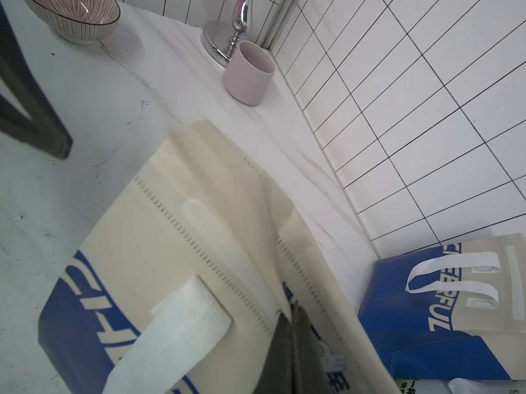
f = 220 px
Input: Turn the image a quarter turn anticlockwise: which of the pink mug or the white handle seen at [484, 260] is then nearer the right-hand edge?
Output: The white handle
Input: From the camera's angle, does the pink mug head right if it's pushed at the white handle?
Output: Yes
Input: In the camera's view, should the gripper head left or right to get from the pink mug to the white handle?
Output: Right
